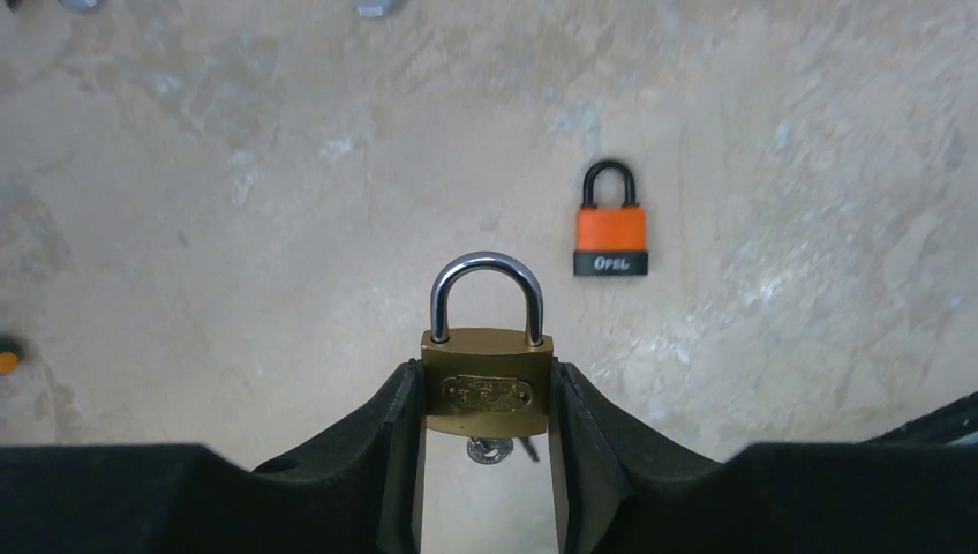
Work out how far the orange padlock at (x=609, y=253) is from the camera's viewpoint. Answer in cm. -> about 30.7 centimetres
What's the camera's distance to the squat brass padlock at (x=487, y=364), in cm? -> about 13.5 centimetres
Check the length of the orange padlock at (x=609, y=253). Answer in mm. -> about 72 millimetres
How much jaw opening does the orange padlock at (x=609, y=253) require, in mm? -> about 41 millimetres
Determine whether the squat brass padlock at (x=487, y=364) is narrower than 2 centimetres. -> nope
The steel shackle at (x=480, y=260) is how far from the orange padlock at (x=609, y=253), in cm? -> about 19.1 centimetres
